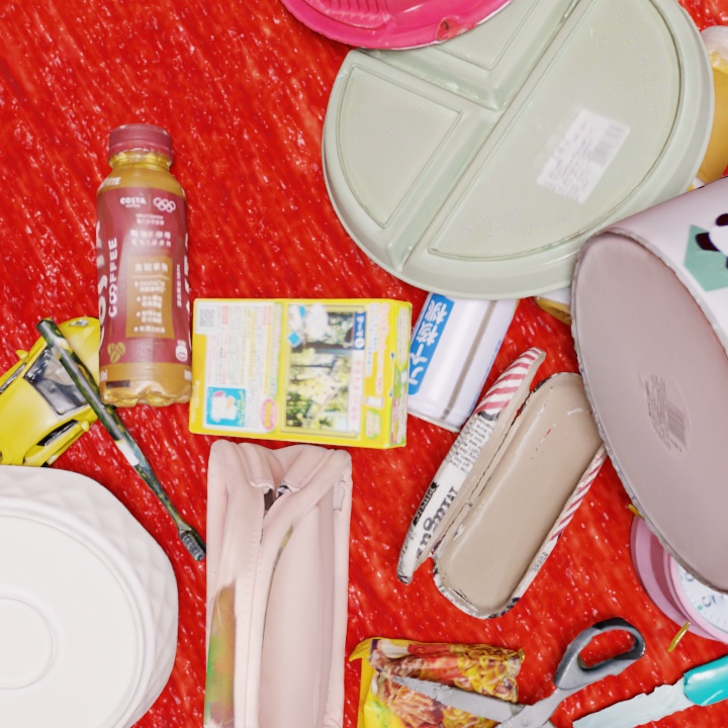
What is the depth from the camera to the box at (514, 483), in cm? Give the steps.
Edge pixels: (578, 373), (442, 594)
Real span parallel to the image plane ≈ 15.4 cm
Apparent span = √((578 − 442)² + (594 − 373)²) = 259 px
Focal length ≈ 930 px
Distance = focal length × real span / apparent span = 930 × 15.4 / 259 = 55.3 cm
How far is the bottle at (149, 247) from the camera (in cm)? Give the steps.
Edge pixels: (140, 123), (146, 404)
Real span parallel to the image plane ≈ 17.7 cm
Apparent span = √((146 − 140)² + (404 − 123)²) = 281 px
Distance = focal length × real span / apparent span = 930 × 17.7 / 281 = 58.6 cm
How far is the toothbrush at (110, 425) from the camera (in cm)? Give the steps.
Edge pixels: (41, 319), (204, 559)
Real span parallel to the image plane ≈ 18.4 cm
Apparent span = √((204 − 41)² + (559 − 319)²) = 290 px
Distance = focal length × real span / apparent span = 930 × 18.4 / 290 = 59.0 cm
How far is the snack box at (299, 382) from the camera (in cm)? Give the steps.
Edge pixels: (192, 373), (408, 373)
Real span parallel to the image plane ≈ 13.2 cm
Apparent span = 408 − 192 = 216 px
Distance = focal length × real span / apparent span = 930 × 13.2 / 216 = 56.8 cm
